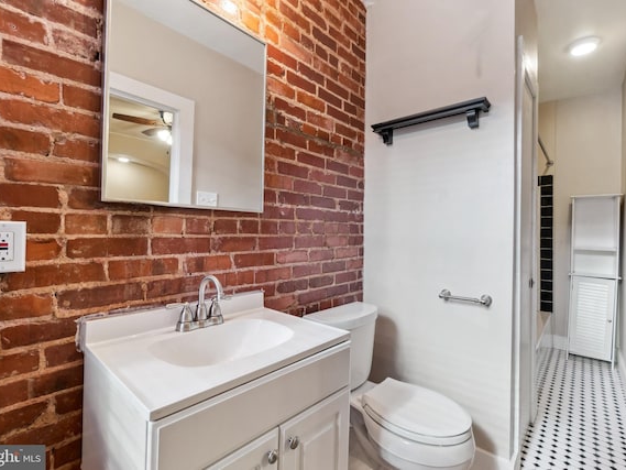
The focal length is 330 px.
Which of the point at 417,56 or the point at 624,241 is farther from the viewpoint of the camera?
the point at 624,241

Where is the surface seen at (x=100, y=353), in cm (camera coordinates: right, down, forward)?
(-58, 33, 91)

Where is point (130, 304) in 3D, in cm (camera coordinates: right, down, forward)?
(-59, 22, 107)

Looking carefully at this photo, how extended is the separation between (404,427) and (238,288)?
2.82ft

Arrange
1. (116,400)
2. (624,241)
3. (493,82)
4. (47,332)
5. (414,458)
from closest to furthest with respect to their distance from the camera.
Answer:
(116,400)
(47,332)
(414,458)
(493,82)
(624,241)

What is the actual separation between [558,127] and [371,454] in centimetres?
380

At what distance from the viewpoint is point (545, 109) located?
11.6 ft

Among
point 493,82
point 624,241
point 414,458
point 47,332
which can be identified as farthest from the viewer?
point 624,241

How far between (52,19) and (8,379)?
965 millimetres

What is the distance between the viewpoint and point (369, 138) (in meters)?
2.05

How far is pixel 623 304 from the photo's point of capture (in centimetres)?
289

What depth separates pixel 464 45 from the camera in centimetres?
168

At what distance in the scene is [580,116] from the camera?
3333 mm

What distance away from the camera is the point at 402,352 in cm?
189

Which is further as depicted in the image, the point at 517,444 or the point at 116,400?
the point at 517,444

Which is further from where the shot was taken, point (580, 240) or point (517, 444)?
point (580, 240)

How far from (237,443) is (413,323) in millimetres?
1304

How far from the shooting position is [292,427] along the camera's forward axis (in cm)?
92

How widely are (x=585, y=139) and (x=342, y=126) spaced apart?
9.94 feet

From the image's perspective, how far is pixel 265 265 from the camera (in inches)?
58.4

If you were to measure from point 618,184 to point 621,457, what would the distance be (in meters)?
2.63

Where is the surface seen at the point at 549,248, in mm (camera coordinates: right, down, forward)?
(2556, 142, 3445)

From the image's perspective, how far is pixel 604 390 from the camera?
246cm
